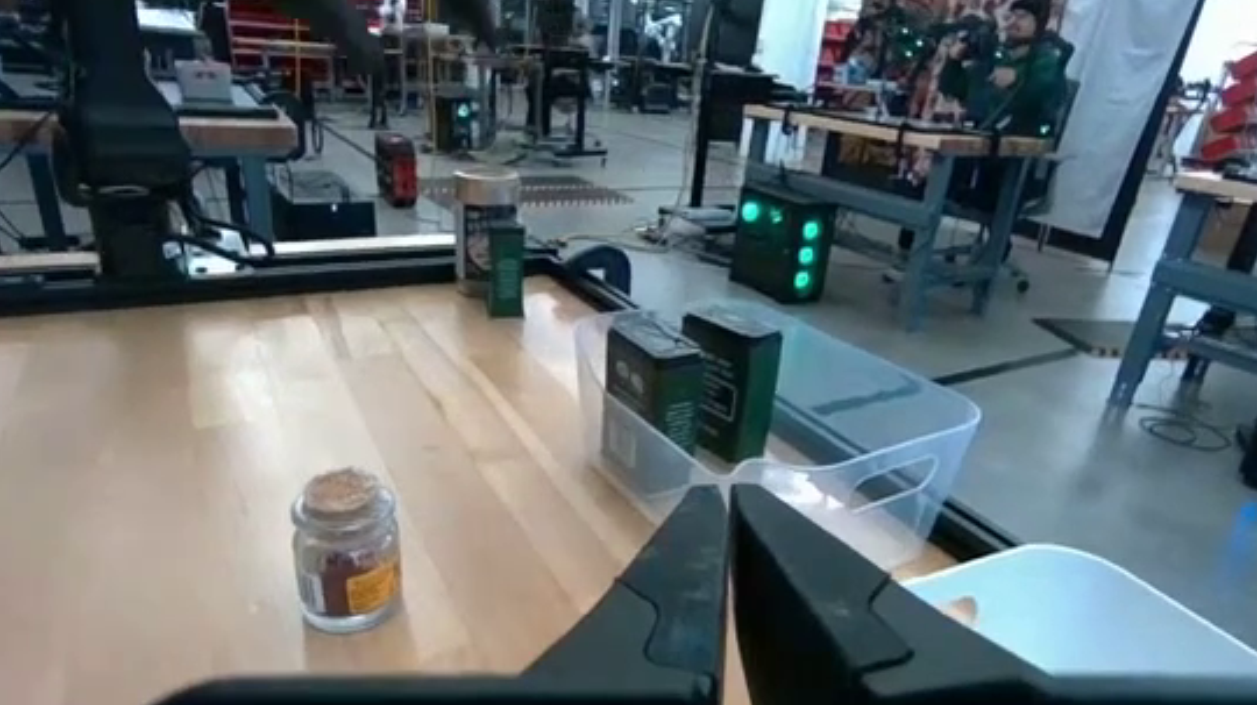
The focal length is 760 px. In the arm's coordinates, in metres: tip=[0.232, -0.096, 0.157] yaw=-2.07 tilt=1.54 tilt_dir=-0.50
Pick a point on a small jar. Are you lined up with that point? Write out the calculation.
Small jar: pixel (348, 559)
Spot straight below the gripper: below the image
Offset right in the image ≈ -0.117 m
Offset up in the image ≈ 0.157 m
Image right, in the arm's axes = (cos(yaw), sin(yaw)) = (cos(-2.07), sin(-2.07)) = (-0.479, -0.878)
Image up, in the arm's axes = (-sin(yaw), cos(yaw)) = (0.878, -0.479)
Move = offset right × image right + offset up × image up = -0.117 × (-0.479, -0.878) + 0.157 × (0.878, -0.479) = (0.194, 0.028) m
New position = tip + move = (0.232, -0.096) + (0.194, 0.028) = (0.426, -0.068) m
Distance to move = √(0.194² + 0.028²) = 0.196 m
Lined up (within 0.02 m)? 0.196 ≥ 0.02, so no
